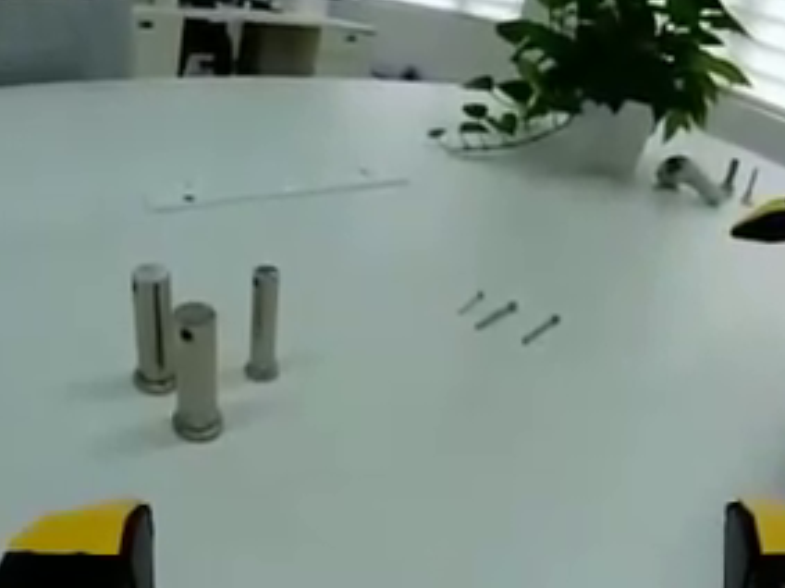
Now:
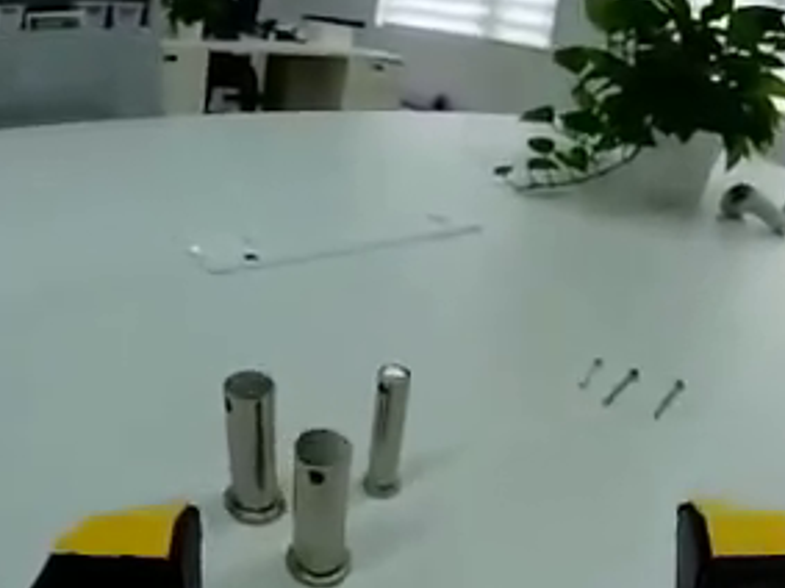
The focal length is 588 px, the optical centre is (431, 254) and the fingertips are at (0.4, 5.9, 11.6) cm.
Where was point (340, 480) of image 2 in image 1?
[207, 341]
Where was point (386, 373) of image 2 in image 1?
[261, 271]
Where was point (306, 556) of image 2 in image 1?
[186, 416]
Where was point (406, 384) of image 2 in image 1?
[276, 280]
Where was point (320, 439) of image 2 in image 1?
[192, 307]
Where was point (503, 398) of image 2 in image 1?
[385, 316]
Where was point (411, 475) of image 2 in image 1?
[289, 365]
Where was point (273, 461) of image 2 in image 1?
[169, 341]
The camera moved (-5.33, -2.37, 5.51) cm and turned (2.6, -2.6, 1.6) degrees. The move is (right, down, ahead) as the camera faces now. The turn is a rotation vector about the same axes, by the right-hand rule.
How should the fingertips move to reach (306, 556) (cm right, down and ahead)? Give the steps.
Same point in image 1: (186, 416)
Lens distortion: too large to triangulate
Estimated depth ~ 19.1 cm
Right of the camera ~ -4.6 cm
Down from the camera ~ 11.0 cm
From the fingertips = (right, down, depth) - fingertips = (-4.6, 11.0, 19.1) - (0.4, 5.9, 11.6) = (-5.0, 5.1, 7.5) cm
Would the fingertips close on that exact spot? no
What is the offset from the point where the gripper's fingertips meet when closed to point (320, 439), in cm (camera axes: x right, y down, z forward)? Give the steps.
Same point in image 1: (192, 307)
Lens distortion: small
With the camera's turn undone = (192, 307) rotated by (-2.6, 2.6, -1.6) degrees = (223, 339)
Parallax in y = 339 - 439 = -100 px
Pixels from centre = 339 - 254 = 85 px
Depth = (focal length * move down - pixels from centre * move ahead) / parallax = (588 * (-2.37) - 85 * 5.51) / (-100) = (-1393.56 - 468.35) / (-100) = -1861.91 / (-100) = 18.6 cm
Right of the camera ~ -3.7 cm
Down from the camera ~ 6.1 cm
From the fingertips = (right, down, depth) - fingertips = (-3.7, 6.1, 18.6) - (0.4, 5.9, 11.6) = (-4.1, 0.2, 7.0) cm
Would the fingertips close on that exact spot? no
